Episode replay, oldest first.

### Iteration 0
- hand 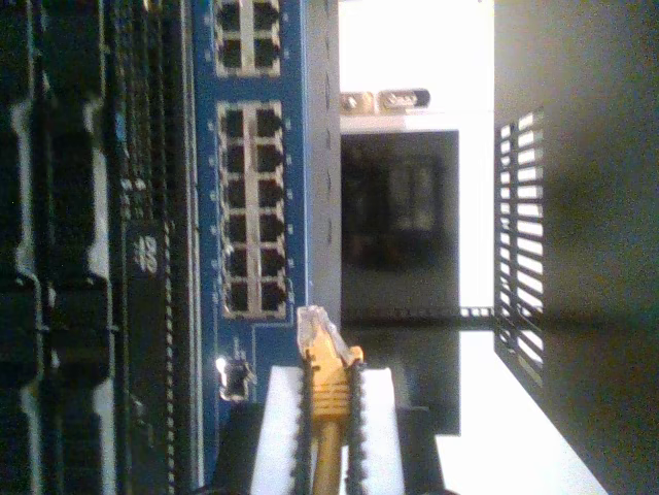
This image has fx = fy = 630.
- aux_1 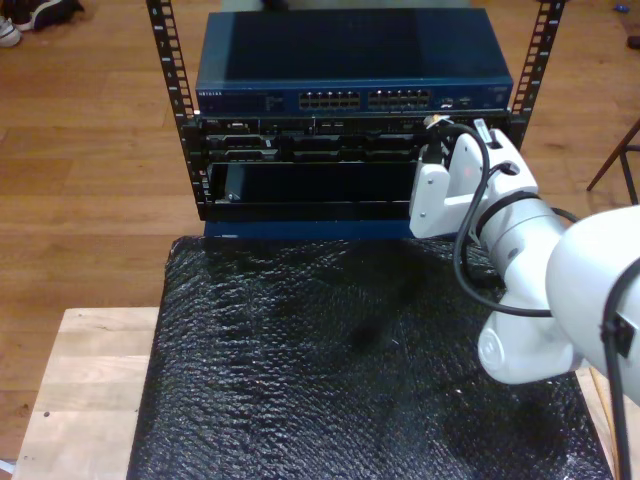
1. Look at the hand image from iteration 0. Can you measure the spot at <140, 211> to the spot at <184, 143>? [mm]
32

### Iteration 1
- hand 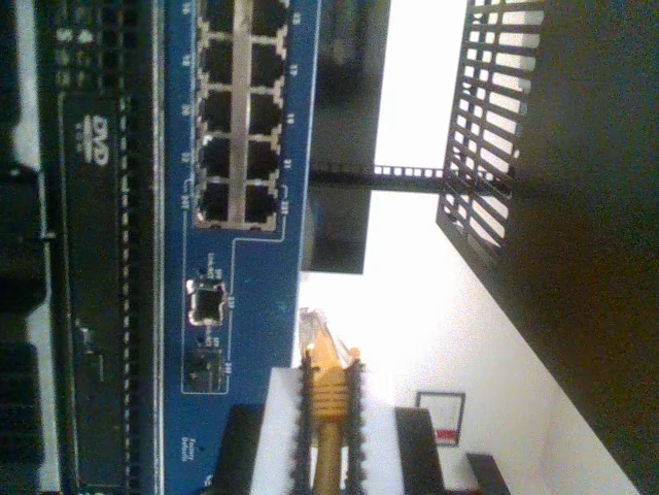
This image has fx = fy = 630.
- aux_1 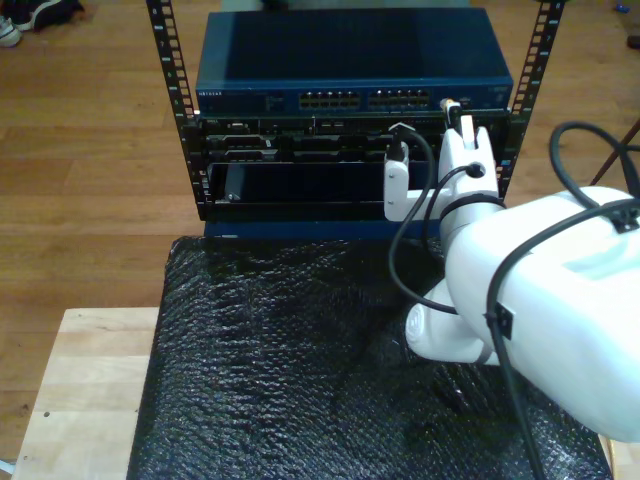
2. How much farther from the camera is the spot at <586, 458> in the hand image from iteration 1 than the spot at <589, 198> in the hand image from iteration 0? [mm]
3492
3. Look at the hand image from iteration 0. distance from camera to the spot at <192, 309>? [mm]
252
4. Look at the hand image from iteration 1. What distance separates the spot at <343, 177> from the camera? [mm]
994
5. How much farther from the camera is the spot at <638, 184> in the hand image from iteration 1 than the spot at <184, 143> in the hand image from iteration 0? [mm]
47
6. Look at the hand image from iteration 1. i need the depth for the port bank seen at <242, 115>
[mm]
194
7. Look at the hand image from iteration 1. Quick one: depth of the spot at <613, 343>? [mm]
307
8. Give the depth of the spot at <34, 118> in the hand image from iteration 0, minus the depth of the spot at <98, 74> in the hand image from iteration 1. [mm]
67
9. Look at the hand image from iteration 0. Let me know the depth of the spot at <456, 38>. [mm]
832
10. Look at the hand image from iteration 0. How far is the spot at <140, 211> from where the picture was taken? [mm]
249
